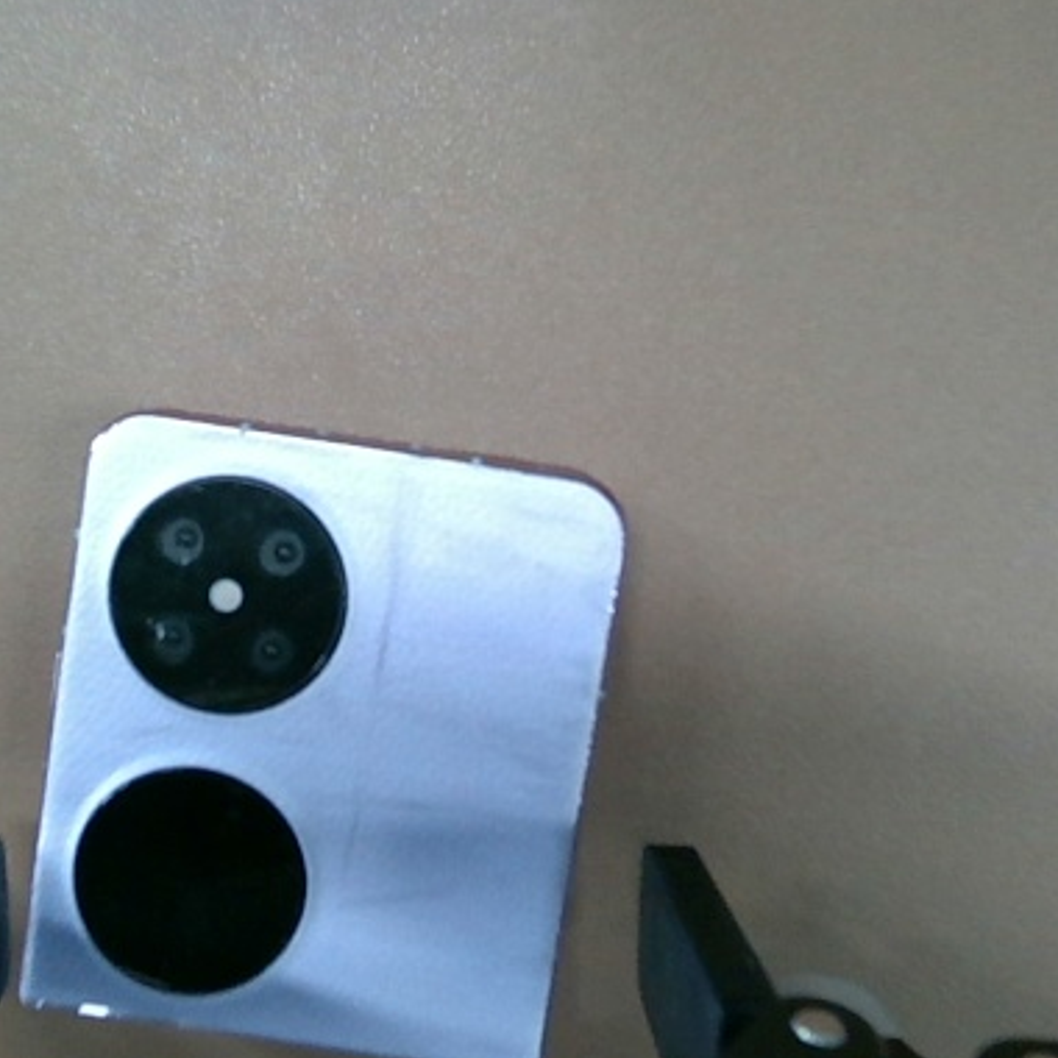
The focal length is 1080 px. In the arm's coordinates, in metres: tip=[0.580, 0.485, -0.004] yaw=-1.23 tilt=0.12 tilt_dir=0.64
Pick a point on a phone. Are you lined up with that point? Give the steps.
Phone: at (321, 747)
Going straight down, the gripper lands at: (334, 872)
Error right in the picture ≈ 0.000 m
Error up in the picture ≈ 0.023 m
Picture right, in the arm's axes = (cos(yaw), sin(yaw)) = (cos(-1.23), sin(-1.23)) = (0.334, -0.942)
Picture up, in the arm's axes = (-sin(yaw), cos(yaw)) = (0.942, 0.334)
Move = error right · picture right + error up · picture up = 0.000 · (0.334, -0.942) + 0.023 · (0.942, 0.334) = (0.022, 0.008) m
New position = tip + move = (0.580, 0.485) + (0.022, 0.008) = (0.602, 0.493) m
Length of the move = √(0.022² + 0.008²) = 0.023 m
Lined up (within 0.02 m)? 0.023 ≥ 0.02, so no
